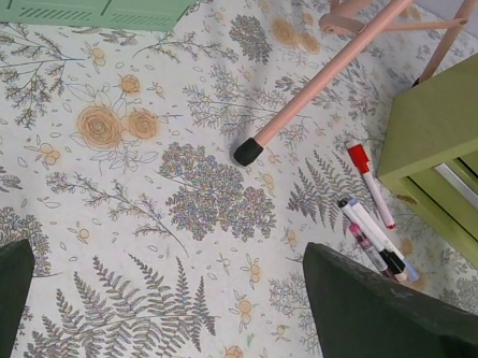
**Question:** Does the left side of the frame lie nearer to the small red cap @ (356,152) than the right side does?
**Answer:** no

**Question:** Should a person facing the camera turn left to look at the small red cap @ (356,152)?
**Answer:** yes

